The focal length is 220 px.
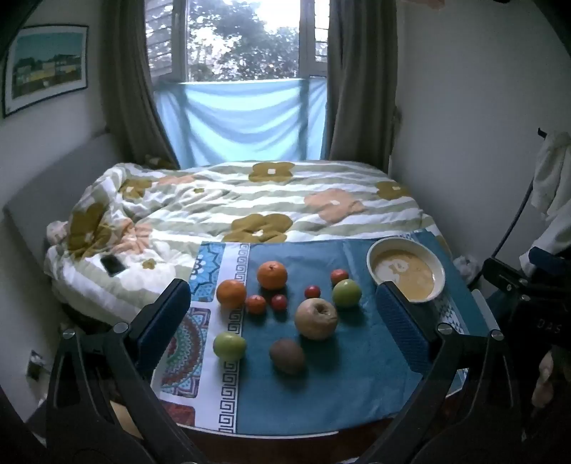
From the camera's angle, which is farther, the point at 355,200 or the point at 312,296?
the point at 355,200

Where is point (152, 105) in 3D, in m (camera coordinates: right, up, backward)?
(-0.968, 0.834, -1.248)

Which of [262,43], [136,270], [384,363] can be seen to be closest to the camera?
[384,363]

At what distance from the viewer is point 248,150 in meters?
1.656

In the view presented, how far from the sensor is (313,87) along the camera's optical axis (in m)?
1.437

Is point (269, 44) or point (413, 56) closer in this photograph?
point (413, 56)

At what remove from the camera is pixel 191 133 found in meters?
1.524

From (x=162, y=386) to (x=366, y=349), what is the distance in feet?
1.157

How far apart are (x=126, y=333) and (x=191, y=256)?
0.771 m

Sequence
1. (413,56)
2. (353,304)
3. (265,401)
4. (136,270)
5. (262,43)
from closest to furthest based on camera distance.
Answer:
(265,401) < (353,304) < (136,270) < (413,56) < (262,43)

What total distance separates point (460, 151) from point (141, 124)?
2.083m

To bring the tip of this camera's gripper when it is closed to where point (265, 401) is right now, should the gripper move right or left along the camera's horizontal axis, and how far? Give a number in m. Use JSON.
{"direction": "left", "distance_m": 0.028}

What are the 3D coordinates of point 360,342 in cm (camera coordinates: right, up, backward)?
(13.3, -21.7, -32.7)

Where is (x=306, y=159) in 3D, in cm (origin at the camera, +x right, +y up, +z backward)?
(17.9, 48.9, -175.7)

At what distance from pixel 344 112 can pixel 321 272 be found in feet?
4.299

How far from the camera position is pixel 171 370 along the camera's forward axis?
0.268m

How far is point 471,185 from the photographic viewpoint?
0.768 meters

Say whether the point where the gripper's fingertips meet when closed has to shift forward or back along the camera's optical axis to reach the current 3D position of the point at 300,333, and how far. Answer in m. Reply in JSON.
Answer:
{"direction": "forward", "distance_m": 0.219}

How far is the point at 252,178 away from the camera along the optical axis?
1.274 metres

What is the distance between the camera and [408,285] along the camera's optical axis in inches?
16.41

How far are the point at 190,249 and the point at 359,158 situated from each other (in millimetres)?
1385

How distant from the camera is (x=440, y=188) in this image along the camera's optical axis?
1.013m

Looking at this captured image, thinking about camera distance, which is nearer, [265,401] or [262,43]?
[265,401]

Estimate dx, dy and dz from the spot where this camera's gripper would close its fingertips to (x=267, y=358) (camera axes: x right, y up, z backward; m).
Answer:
(-0.027, -0.195, -0.179)

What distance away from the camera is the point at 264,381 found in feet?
0.902

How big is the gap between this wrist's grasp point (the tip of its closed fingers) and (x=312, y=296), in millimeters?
296

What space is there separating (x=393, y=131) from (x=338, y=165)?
0.551 m
